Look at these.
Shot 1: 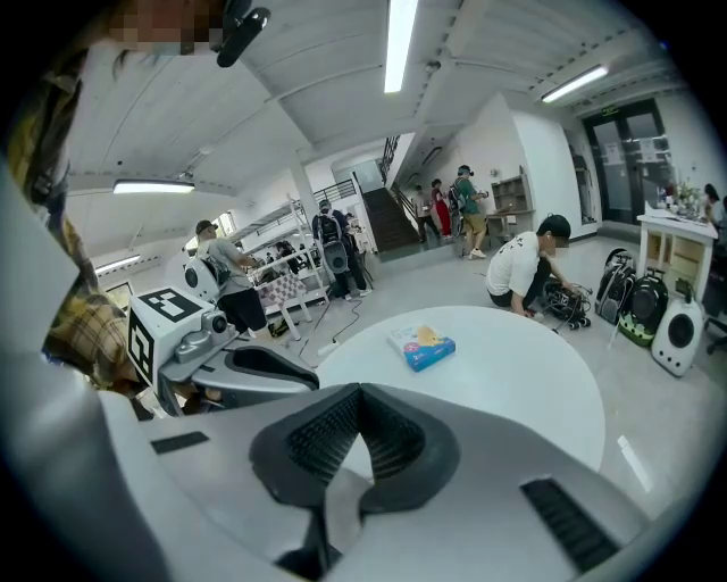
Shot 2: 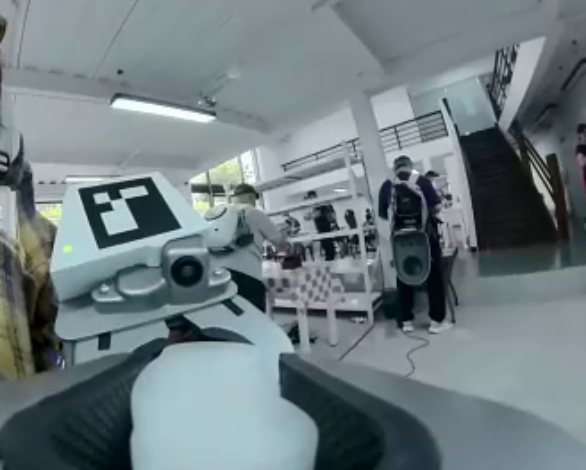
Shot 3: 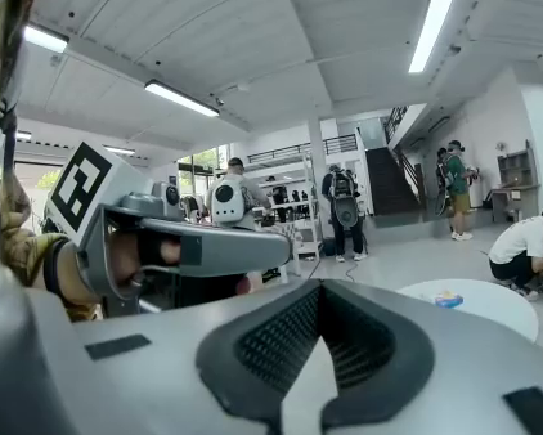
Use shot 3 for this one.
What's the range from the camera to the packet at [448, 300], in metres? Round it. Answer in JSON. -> {"answer_m": 0.4}
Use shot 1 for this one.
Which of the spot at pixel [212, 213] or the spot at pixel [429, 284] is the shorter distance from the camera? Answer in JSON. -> {"answer": "spot at pixel [429, 284]"}
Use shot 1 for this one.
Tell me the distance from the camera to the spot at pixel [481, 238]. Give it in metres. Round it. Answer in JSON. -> {"answer_m": 2.7}
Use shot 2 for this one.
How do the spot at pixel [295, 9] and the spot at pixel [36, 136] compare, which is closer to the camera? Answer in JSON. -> {"answer": "spot at pixel [295, 9]"}
